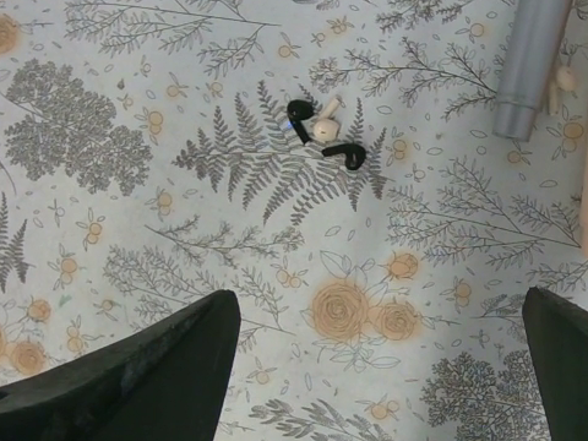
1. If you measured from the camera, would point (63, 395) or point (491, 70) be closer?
point (63, 395)
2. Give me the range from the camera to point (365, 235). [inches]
14.6 in
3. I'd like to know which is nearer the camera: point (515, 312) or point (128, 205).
point (515, 312)
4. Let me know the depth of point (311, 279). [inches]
15.1 in
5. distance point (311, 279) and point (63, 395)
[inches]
12.1 in
